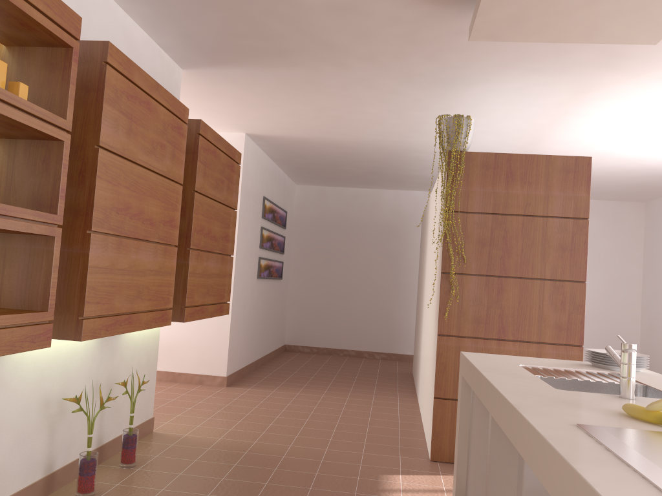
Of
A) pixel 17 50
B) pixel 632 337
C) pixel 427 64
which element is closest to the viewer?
pixel 17 50

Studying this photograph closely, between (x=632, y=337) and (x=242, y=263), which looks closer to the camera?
(x=242, y=263)

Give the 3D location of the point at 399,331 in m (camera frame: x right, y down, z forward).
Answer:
(1.00, 1.22, 8.36)

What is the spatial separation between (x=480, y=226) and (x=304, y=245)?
5088 millimetres

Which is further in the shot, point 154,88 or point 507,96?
point 507,96

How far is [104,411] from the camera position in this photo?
320 centimetres

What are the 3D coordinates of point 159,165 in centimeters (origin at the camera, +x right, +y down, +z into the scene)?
(-85, -41, 284)

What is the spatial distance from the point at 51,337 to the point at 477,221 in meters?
2.60

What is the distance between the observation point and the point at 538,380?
204cm

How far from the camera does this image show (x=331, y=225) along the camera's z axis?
28.1ft

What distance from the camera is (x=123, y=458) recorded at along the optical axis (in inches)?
123

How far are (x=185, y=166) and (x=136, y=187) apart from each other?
31.3 inches

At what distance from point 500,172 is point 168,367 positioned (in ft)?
12.1

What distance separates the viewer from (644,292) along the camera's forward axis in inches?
312

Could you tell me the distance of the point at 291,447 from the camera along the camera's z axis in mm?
3735

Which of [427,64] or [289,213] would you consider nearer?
[427,64]

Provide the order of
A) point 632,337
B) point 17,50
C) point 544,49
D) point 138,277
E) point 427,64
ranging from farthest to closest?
point 632,337 > point 427,64 > point 544,49 > point 138,277 > point 17,50

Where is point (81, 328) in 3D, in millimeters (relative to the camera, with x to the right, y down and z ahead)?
(-974, 314, 2234)

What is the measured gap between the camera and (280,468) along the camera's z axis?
3307 mm

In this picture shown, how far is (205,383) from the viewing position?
18.3 ft

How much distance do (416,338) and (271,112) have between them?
10.6 feet

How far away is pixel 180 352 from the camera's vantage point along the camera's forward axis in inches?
221

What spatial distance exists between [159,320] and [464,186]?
2060 millimetres
